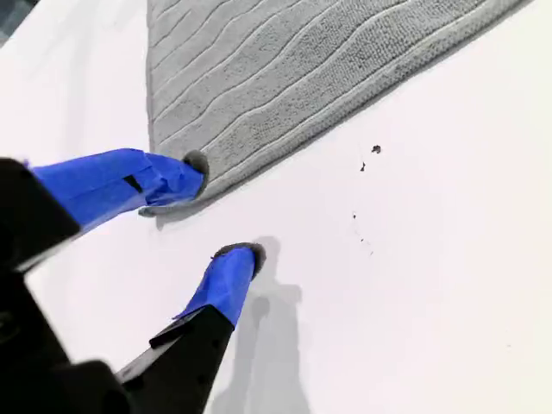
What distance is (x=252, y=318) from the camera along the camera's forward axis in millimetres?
155

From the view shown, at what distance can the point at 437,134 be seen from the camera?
0.435ft

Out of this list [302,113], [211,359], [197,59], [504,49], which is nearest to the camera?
[211,359]

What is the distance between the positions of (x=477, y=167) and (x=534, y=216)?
0.86 inches

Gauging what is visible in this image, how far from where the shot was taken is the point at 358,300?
0.132m

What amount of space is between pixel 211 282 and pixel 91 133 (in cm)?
23.2

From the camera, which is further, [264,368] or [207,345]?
[264,368]

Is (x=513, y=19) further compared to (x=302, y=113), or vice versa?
(x=302, y=113)

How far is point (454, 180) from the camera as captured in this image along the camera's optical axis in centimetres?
12.5

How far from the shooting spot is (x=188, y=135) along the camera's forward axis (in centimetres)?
21.5

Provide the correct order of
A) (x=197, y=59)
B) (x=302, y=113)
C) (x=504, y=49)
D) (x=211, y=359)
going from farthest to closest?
1. (x=197, y=59)
2. (x=302, y=113)
3. (x=504, y=49)
4. (x=211, y=359)

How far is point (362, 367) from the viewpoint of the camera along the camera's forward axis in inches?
4.91

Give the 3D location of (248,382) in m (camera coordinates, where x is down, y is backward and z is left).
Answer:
(0.066, -0.148, 0.011)

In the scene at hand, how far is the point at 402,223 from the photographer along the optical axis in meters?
0.130

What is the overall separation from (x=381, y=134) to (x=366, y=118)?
0.010 m

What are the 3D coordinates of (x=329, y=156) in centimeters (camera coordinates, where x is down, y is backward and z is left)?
(-2.0, -15.7, -2.0)

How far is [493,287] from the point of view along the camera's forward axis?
109 millimetres

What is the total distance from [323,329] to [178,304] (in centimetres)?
7.7

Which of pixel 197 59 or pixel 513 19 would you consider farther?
pixel 197 59

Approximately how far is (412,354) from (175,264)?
0.119 meters

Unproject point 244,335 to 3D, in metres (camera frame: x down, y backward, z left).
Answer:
(0.051, -0.155, 0.014)

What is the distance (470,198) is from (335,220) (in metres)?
0.046

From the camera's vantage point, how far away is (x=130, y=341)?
7.67 inches
